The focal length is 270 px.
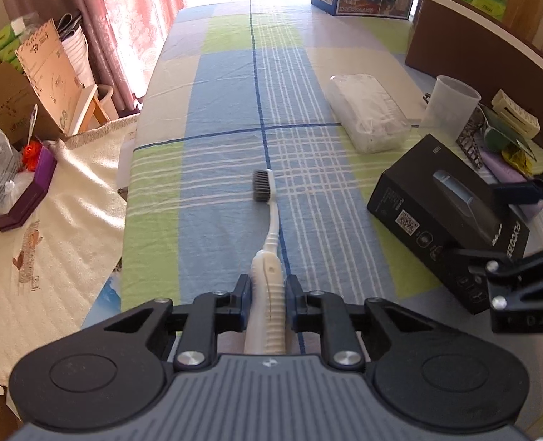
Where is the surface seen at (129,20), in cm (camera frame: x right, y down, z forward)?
(-75.2, -105.9, 95.7)

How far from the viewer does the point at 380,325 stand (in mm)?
75

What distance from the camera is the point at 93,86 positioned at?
904 mm

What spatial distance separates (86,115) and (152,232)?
41.99 inches

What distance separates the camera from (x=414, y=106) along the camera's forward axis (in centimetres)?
27.3

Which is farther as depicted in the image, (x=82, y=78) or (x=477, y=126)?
(x=82, y=78)

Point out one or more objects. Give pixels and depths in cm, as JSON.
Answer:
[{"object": "toothbrush", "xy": [267, 284], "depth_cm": 13.2}, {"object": "checked cloth", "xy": [217, 139], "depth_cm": 23.9}]

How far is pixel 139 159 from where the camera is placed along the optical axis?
23.0 centimetres

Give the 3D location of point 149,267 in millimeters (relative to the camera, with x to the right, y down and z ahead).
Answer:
(-90, 35, 181)

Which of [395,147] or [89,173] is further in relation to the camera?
[89,173]

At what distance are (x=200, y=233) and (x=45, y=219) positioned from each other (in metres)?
0.629

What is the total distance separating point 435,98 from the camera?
0.696ft

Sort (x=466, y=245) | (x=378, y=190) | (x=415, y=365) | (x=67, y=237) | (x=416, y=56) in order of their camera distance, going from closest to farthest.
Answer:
1. (x=415, y=365)
2. (x=466, y=245)
3. (x=378, y=190)
4. (x=416, y=56)
5. (x=67, y=237)

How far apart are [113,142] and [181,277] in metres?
0.645

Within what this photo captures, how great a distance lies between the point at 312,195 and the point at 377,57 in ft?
0.935

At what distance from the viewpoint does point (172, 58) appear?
0.318 metres

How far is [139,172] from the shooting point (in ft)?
0.728

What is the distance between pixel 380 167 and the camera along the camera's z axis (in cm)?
22.6
